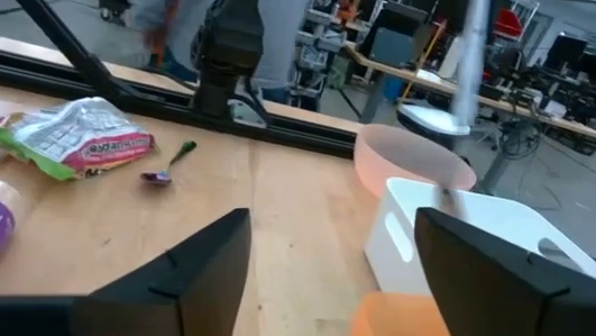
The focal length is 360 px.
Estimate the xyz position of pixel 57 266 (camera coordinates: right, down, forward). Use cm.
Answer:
(-17.4, 7.2, 26.2)

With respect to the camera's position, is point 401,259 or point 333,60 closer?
point 401,259

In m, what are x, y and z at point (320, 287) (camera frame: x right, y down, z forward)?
(0.020, 0.105, 0.324)

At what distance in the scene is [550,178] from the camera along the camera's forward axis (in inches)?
150.24

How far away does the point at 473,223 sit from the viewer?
411 mm

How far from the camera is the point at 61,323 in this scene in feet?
0.12

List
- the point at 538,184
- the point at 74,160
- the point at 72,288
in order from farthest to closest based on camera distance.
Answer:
1. the point at 538,184
2. the point at 74,160
3. the point at 72,288

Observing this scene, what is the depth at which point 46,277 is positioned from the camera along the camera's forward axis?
25.2 cm

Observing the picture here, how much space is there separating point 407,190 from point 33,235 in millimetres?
332

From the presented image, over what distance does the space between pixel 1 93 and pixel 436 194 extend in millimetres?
528

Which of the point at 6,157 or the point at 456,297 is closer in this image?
the point at 456,297

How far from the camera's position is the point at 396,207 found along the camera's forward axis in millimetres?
329

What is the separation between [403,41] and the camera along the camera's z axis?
2.06 metres

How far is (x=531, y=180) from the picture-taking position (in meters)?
3.57

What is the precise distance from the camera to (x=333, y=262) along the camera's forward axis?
1.174ft

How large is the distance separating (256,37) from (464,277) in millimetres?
440

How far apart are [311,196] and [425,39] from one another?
1.98 metres

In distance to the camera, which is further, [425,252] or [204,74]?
[204,74]

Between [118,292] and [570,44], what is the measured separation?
5437 millimetres

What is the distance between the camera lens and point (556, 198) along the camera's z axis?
3.34 m

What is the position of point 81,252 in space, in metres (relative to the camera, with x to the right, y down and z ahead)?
(-0.167, 0.065, 0.278)

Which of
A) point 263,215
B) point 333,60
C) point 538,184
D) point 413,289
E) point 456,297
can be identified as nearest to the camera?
point 456,297

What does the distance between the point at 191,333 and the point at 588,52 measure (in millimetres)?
5629
